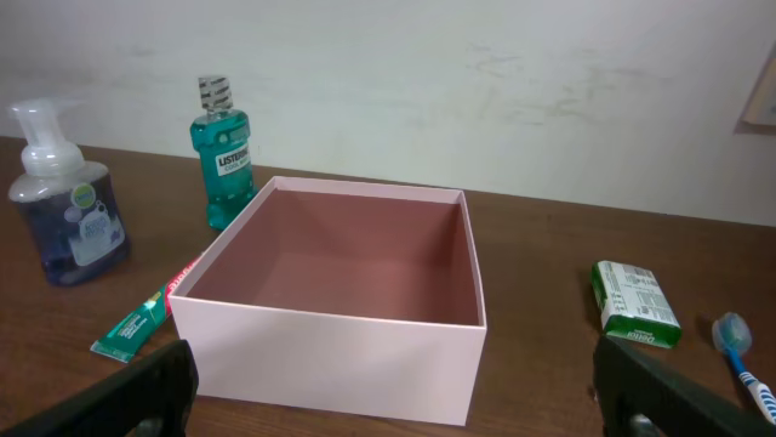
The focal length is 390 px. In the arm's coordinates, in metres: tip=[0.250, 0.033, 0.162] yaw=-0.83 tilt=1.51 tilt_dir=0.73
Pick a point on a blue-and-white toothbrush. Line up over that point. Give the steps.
Blue-and-white toothbrush: at (731, 334)
Spot straight below the gripper: below the picture
Error right in the picture ≈ 0.301 m
Error up in the picture ≈ 0.178 m
Picture right, in the arm's axes = (cos(yaw), sin(yaw)) = (cos(-0.83), sin(-0.83)) = (0.675, -0.738)
Picture up, in the arm's axes = (-sin(yaw), cos(yaw)) = (0.738, 0.675)
Move = error right × picture right + error up × picture up = 0.301 × (0.675, -0.738) + 0.178 × (0.738, 0.675) = (0.335, -0.102) m
New position = tip + move = (0.250, 0.033) + (0.335, -0.102) = (0.585, -0.069) m
Length of the move = √(0.335² + (-0.102)²) = 0.350 m
Lined up already (within 0.02 m)? 0.350 ≥ 0.02, so no
